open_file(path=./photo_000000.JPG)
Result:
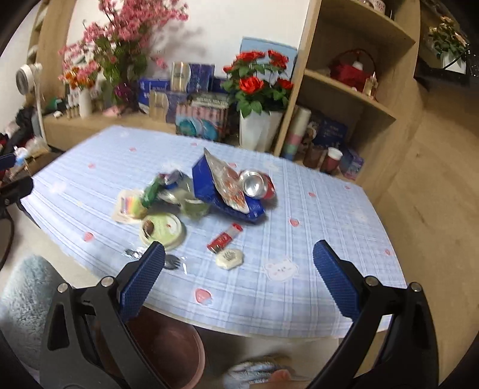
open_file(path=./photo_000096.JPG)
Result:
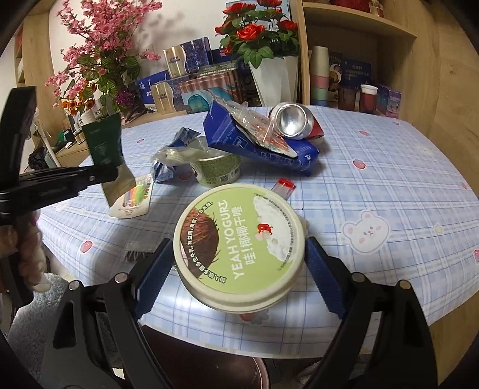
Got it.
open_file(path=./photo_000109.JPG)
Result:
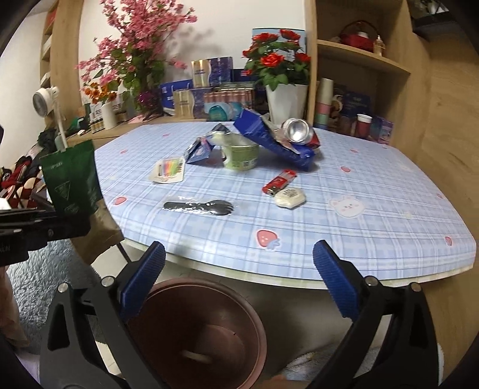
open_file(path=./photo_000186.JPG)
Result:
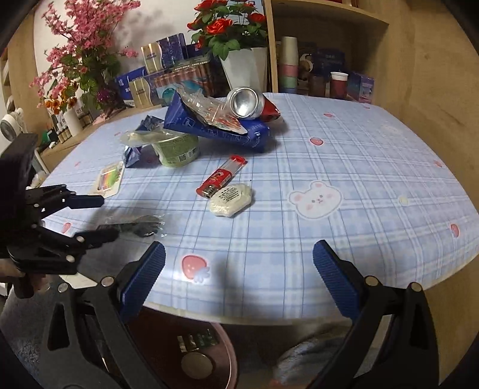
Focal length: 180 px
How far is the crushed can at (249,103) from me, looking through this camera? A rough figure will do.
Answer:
~26 cm.
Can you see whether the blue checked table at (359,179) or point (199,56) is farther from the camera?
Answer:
Point (199,56).
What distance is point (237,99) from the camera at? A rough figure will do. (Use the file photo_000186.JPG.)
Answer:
~27 cm.
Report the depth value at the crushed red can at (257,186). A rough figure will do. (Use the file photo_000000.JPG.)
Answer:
~39 cm.
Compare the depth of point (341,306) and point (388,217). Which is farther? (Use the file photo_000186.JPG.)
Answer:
Point (388,217).
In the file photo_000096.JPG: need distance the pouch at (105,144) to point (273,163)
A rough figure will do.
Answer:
~20 cm.
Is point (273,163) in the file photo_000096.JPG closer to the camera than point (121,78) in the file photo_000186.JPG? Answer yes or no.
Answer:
Yes.
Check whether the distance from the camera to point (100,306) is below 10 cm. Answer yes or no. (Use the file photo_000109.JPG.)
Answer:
Yes.
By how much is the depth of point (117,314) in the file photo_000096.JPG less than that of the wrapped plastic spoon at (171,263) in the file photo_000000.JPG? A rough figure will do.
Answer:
24 cm.
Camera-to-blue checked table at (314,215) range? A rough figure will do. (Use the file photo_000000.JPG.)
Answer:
~46 cm.
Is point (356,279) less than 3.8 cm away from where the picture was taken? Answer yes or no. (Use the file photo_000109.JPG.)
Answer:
No.
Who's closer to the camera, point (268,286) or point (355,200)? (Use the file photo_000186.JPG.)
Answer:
Point (268,286).
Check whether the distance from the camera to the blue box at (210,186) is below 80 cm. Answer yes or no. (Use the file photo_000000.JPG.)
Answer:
Yes.
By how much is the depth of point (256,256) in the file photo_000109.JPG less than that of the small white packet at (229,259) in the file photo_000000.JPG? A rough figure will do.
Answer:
10 cm.
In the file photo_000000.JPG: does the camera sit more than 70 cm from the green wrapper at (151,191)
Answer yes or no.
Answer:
No.
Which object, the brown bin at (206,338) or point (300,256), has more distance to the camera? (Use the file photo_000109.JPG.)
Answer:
The brown bin at (206,338).
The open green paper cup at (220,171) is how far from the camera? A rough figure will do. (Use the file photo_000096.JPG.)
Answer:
~24 cm.
